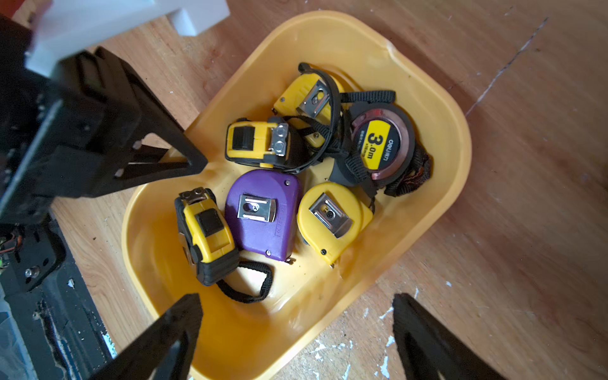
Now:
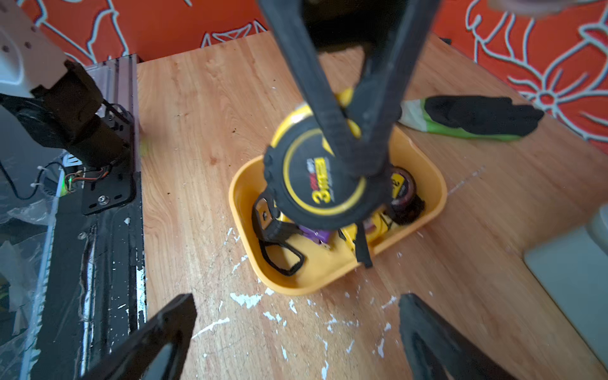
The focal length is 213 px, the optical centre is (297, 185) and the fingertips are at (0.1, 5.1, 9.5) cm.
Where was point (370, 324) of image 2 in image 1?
[367, 342]
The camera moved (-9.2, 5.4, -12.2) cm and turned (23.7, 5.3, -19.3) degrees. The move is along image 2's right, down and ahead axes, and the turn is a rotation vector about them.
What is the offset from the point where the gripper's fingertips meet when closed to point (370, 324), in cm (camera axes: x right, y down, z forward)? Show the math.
Same point in image 1: (367, 342)
Lens distortion: small
With the camera's turn undone = (367, 342) rotated by (-23.7, -5.3, 19.3) degrees = (273, 573)
Parallax in y = 573 − 324 = 249 px
Pixels from centre = 573 − 185 = 388 px
Depth = (focal length × move down − pixels from centre × move ahead) ÷ parallax = (213 × 5.4 − 388 × (-12.2)) ÷ 249 = (1150.2 − (-4733.6)) ÷ 249 = 5883.8 ÷ 249 = 23.6 cm
Right of the camera ≈ 8.1 cm
Down from the camera ≈ 14.4 cm
Offset = (right, down, depth) − fingertips = (8.1, 14.4, 23.6) − (0.1, 5.1, 9.5) = (8.0, 9.3, 14.1) cm
If I closed now, would that point be between the fingertips? no
